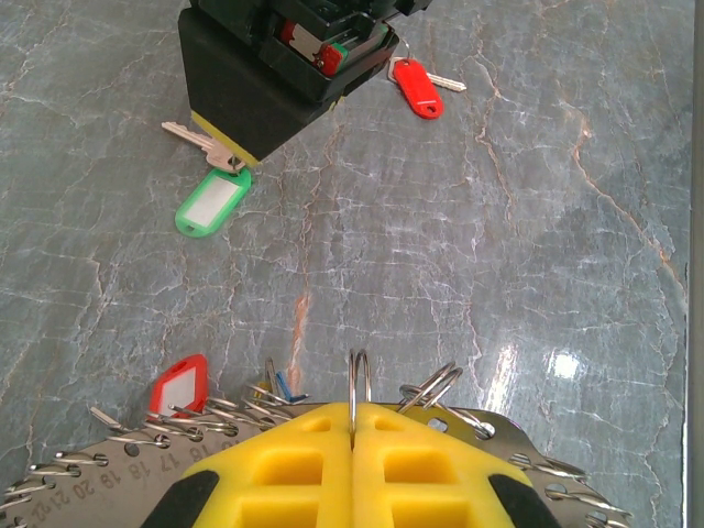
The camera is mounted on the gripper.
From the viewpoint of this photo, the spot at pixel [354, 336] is 19.9 centimeters away.
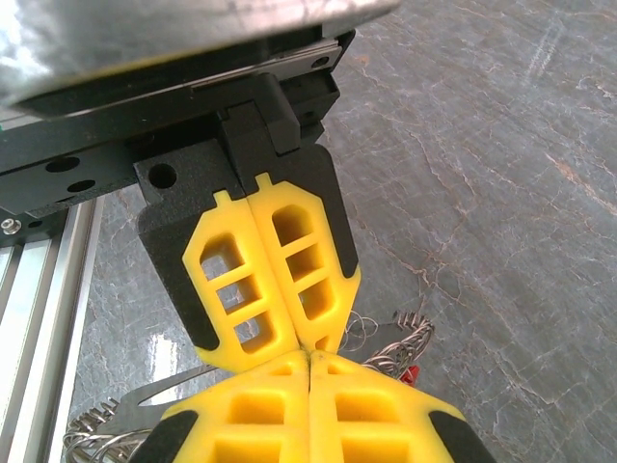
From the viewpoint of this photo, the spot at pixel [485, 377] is 22.6 centimeters away.
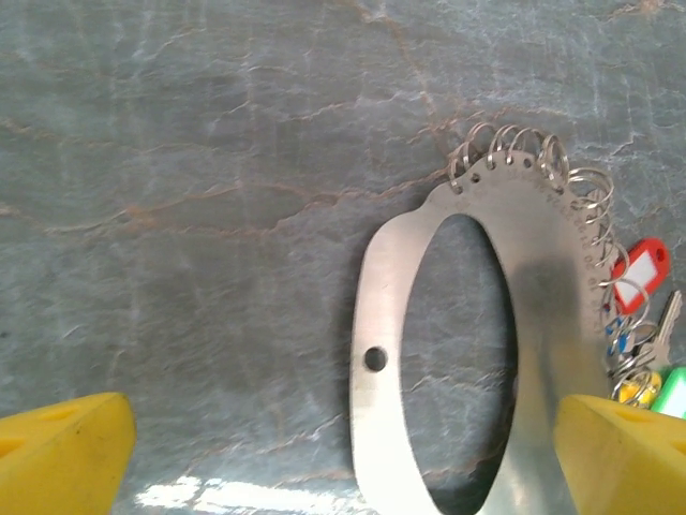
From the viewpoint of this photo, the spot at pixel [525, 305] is 17.7 centimeters away.
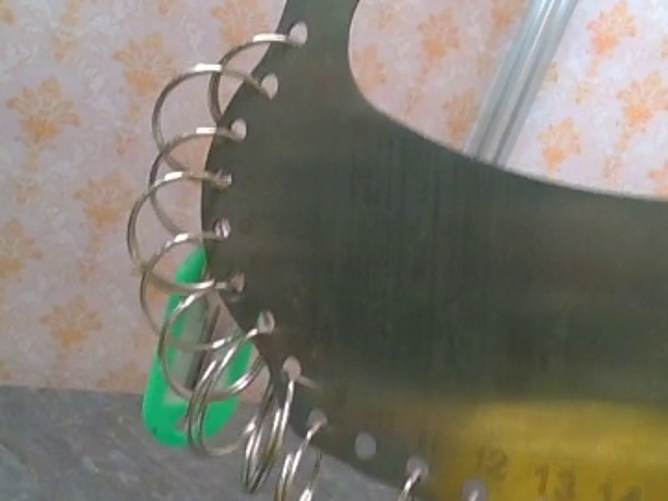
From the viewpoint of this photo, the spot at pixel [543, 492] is 10.2 centimeters away.
